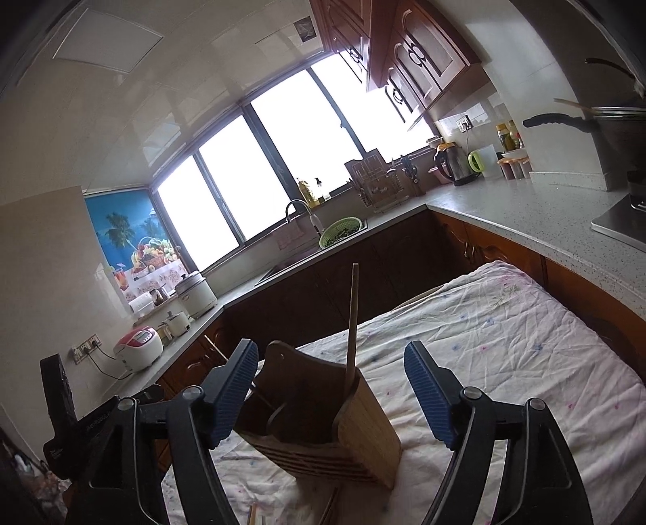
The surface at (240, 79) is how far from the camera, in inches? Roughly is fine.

55in.

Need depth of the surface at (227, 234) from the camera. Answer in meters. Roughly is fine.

2.23m.

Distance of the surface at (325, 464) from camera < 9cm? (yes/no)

No.

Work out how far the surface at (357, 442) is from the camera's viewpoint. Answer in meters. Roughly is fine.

0.17m.

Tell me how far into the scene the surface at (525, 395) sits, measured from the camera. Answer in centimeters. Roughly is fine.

19cm.

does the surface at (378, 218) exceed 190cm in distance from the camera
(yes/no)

No.

